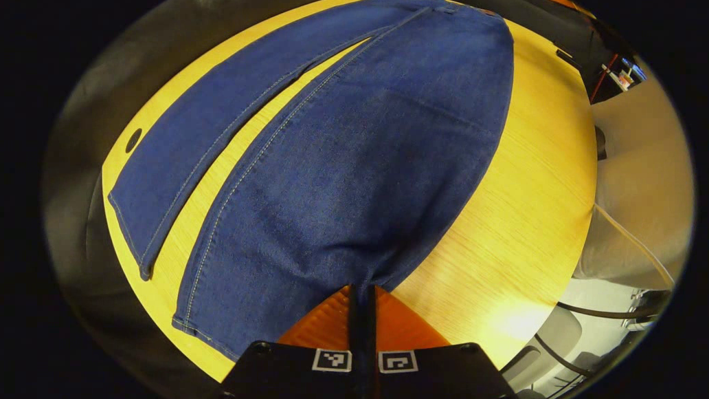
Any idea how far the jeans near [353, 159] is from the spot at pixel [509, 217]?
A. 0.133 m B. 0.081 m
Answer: A
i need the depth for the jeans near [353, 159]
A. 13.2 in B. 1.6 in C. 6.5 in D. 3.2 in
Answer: C
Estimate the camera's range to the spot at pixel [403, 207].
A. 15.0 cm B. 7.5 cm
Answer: A
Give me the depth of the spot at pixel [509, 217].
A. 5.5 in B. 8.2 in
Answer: A
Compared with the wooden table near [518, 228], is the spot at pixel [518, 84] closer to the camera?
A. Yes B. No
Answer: B
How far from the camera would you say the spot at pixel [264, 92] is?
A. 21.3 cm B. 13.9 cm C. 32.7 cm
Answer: A
